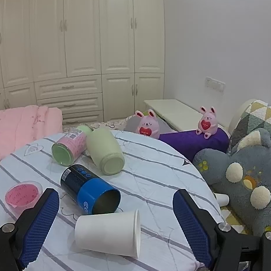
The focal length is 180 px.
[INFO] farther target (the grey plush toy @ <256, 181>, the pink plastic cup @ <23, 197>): The grey plush toy
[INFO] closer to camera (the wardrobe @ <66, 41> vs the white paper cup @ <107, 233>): The white paper cup
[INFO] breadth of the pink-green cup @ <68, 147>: 6.3cm
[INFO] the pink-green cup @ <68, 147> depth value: 42.1cm
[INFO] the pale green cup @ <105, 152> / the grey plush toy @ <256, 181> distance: 62.0cm
